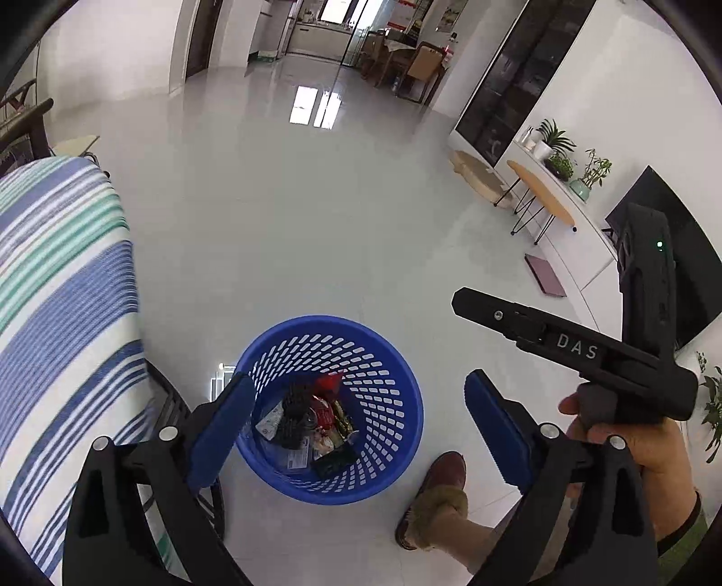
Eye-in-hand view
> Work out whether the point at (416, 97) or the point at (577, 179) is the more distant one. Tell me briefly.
The point at (416, 97) lies farther out.
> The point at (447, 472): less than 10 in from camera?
No.
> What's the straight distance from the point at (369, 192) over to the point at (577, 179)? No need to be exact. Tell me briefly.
That's roughly 56 in.
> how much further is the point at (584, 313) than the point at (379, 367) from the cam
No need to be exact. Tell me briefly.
It's 29 in farther away.
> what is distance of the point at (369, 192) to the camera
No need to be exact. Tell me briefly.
Approximately 43 in.
